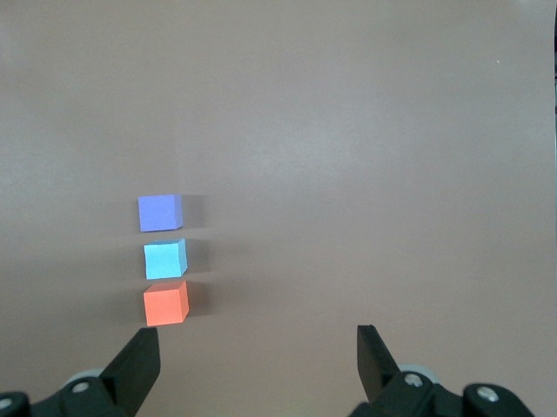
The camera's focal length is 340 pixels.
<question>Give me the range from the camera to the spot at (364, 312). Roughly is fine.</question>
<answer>I'd say 68 cm.</answer>
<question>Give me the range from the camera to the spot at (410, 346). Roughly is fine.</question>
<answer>I'd say 69 cm.</answer>
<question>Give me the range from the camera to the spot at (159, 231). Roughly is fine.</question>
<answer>I'd say 64 cm.</answer>
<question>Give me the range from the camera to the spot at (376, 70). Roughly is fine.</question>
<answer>I'd say 65 cm.</answer>
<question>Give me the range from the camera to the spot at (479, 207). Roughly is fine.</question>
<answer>I'd say 68 cm.</answer>
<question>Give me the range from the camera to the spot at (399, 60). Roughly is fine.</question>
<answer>I'd say 65 cm.</answer>
